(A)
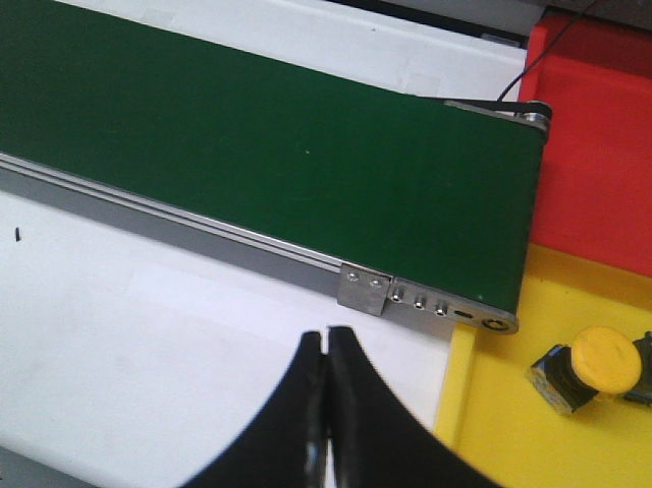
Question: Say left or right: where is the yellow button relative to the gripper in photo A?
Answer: right

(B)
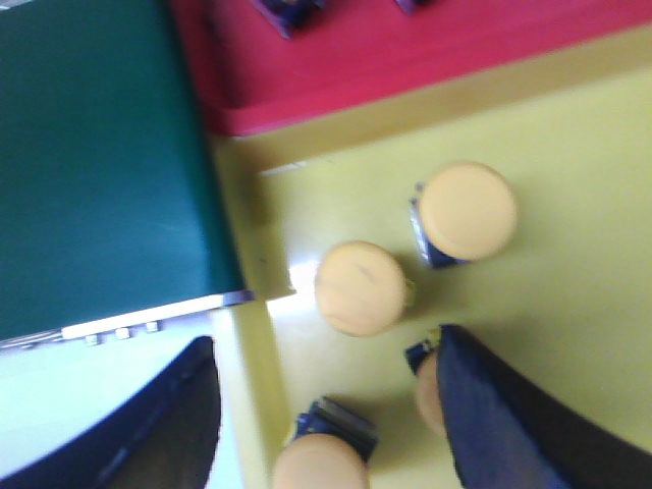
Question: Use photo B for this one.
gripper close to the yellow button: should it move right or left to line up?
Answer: right

